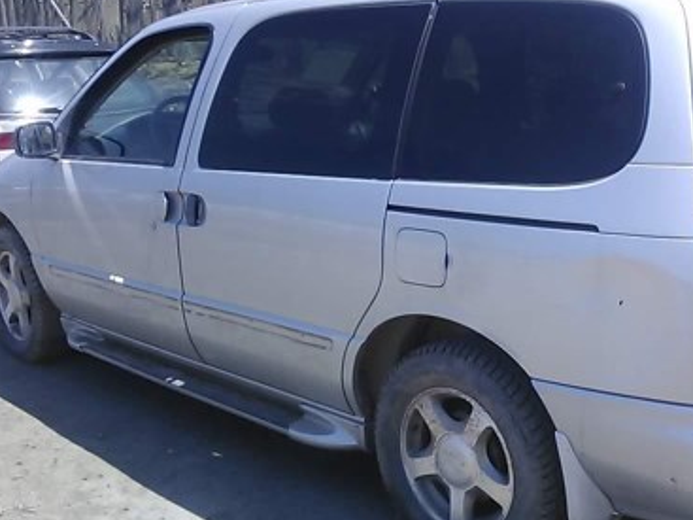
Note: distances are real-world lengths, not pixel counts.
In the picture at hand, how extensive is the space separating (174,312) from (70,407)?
1057 mm

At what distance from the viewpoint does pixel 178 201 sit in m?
4.36

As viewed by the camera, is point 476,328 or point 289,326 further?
point 289,326

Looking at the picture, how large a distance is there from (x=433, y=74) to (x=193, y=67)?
1394 millimetres

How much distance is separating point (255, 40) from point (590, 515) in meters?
2.28

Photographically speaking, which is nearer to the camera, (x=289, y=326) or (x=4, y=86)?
(x=289, y=326)

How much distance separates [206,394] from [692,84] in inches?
96.1

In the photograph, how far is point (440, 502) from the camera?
358cm

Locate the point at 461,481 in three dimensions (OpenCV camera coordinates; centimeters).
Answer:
(38, 74, 342)

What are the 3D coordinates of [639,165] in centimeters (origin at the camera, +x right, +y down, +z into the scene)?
(81, -26, 284)

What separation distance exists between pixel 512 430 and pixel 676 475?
550 mm

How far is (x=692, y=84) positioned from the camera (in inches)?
110

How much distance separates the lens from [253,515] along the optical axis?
13.1 ft

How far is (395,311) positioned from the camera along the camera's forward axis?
3.45 meters

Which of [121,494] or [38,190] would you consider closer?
[121,494]

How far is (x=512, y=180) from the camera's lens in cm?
314

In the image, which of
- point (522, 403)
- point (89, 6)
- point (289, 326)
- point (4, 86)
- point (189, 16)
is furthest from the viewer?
point (89, 6)

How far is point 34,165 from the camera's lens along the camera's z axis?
17.7 feet

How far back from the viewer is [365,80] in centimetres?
373

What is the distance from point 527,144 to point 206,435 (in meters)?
2.31

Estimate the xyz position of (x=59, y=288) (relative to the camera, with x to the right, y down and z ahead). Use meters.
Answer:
(-1.43, 0.15, 5.36)

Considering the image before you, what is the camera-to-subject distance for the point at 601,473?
117 inches

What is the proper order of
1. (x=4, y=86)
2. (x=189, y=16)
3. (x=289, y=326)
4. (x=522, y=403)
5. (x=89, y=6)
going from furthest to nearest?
(x=89, y=6)
(x=4, y=86)
(x=189, y=16)
(x=289, y=326)
(x=522, y=403)
